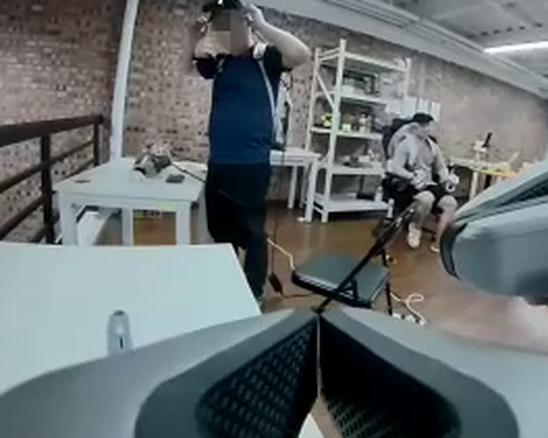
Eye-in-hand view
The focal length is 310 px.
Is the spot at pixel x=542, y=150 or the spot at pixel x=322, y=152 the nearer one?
spot at pixel x=322, y=152
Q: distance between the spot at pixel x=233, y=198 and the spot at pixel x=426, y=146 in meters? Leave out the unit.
2.13
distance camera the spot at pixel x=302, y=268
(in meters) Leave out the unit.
1.49
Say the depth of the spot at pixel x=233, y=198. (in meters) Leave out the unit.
1.57
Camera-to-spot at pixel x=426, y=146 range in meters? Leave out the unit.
2.75
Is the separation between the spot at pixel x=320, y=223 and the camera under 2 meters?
no
